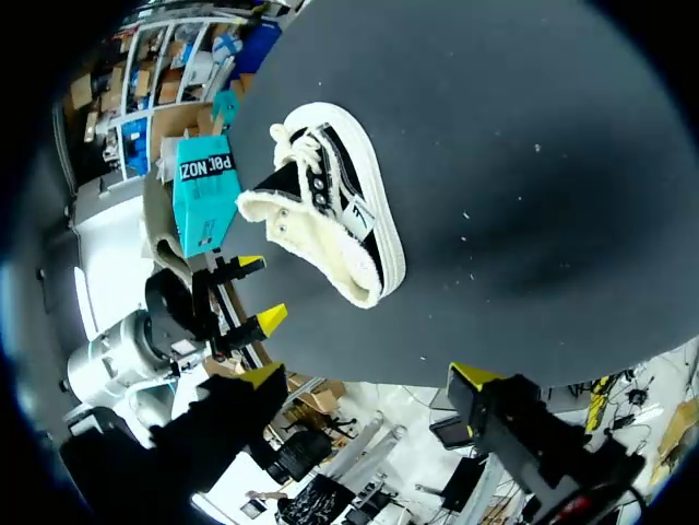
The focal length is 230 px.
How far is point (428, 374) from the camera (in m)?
0.295
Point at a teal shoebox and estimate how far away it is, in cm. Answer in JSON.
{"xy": [208, 186], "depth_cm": 40.2}
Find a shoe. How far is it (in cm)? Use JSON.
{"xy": [321, 205], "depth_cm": 18.9}
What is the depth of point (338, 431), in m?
2.246
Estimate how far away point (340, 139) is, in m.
0.211
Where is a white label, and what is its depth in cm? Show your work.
Position in the image: (357, 218)
Edges: (347, 206), (371, 230)
Size in the image = sqrt((371 - 347)**2 + (230 - 206)**2) = 34 px
Physical size ~ 3.2 cm
Depth = focal length * physical size / size in the image = 230 * 3.2 / 34 = 21.6 cm
